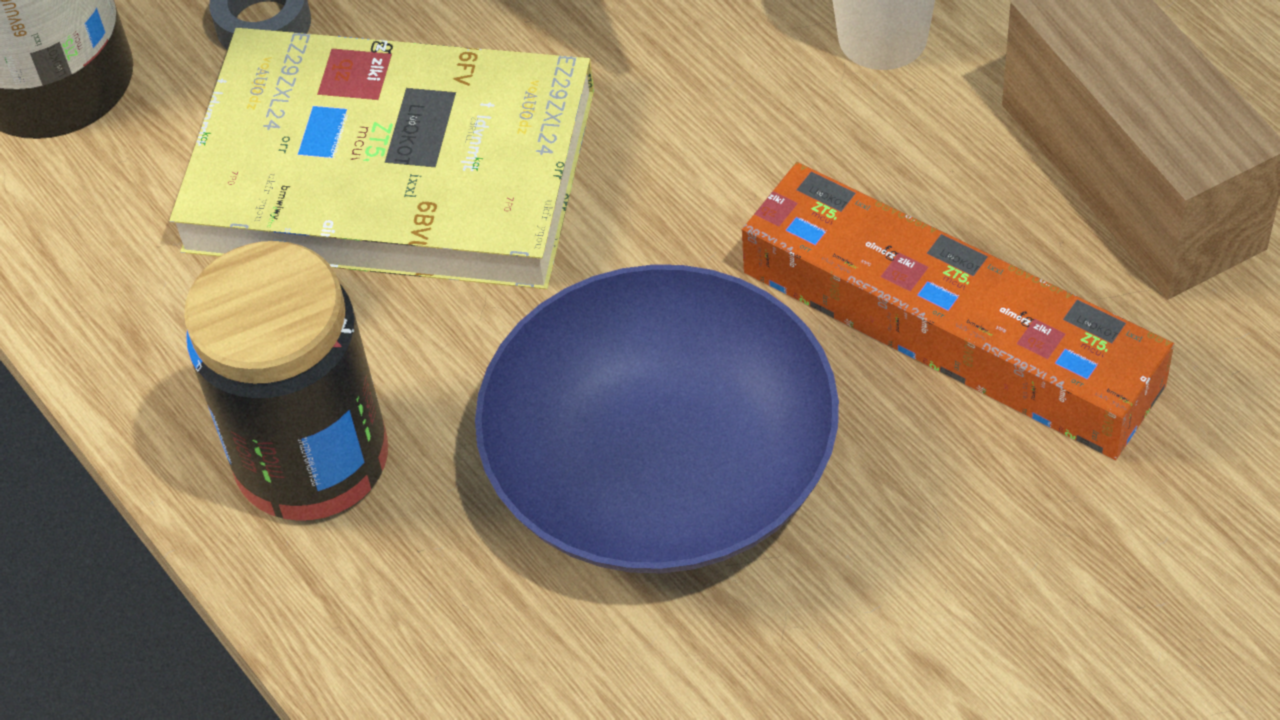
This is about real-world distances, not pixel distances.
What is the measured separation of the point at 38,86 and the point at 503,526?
1.140 feet

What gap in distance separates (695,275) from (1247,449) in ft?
0.880

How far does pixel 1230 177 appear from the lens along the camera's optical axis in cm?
115.9

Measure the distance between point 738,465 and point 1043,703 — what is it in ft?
0.591

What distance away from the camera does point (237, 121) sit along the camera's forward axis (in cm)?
128.4

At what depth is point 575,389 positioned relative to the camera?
3.929 ft

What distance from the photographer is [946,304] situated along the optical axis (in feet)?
3.865

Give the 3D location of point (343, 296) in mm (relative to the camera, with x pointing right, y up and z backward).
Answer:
(-130, 28, -1111)

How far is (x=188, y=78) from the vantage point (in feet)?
4.390

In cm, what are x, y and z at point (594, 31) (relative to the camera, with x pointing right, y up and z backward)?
(-2.4, 17.4, -133.9)

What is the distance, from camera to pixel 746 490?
116.5cm

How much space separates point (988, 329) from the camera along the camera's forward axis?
3.833 feet

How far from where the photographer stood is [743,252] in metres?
1.227

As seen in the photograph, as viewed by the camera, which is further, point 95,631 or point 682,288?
point 95,631

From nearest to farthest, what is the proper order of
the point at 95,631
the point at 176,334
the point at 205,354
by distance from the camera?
the point at 205,354 < the point at 176,334 < the point at 95,631

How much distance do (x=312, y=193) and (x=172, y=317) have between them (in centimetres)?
9.2

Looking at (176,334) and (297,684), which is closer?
(297,684)
